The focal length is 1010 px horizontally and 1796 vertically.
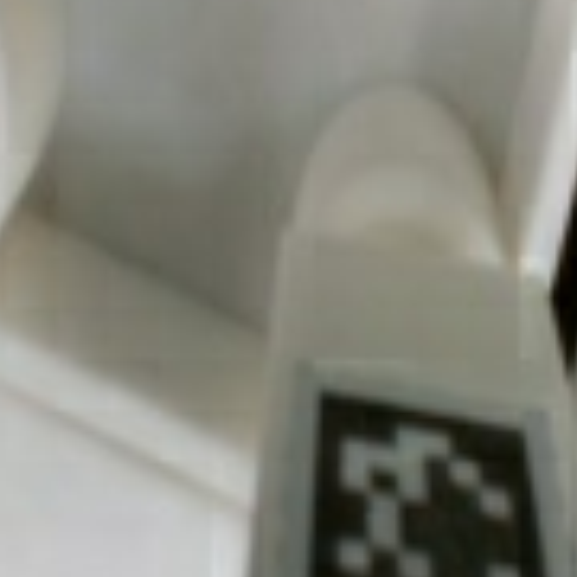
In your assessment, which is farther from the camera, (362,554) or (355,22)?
(355,22)

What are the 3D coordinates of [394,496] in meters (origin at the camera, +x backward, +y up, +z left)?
(-0.093, -0.011, -0.010)

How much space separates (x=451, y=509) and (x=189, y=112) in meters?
0.082

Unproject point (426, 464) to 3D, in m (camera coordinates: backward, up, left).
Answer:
(-0.097, -0.010, -0.013)

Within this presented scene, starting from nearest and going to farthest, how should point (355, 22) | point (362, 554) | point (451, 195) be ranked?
point (362, 554) < point (451, 195) < point (355, 22)

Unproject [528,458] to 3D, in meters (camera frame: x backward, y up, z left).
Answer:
(-0.100, -0.010, -0.024)

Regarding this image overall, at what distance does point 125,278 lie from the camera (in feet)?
0.539

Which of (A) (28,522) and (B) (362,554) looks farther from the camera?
(A) (28,522)

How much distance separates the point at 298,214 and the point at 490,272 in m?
0.044

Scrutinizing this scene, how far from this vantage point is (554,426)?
0.341 ft

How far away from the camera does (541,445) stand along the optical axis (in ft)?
0.332

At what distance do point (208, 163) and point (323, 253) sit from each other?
0.048 m

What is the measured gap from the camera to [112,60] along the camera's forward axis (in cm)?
16.4

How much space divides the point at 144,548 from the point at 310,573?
63 mm

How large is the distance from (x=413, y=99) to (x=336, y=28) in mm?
14

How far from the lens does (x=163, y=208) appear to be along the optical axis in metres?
0.167

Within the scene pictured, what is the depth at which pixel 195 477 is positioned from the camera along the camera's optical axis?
143mm

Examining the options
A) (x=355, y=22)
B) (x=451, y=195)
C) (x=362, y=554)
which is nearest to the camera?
(x=362, y=554)

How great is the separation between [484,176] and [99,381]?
6.0cm

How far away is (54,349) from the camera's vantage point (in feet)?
0.481

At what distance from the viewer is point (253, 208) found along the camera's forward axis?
16.6 cm

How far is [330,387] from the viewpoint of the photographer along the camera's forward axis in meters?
0.104
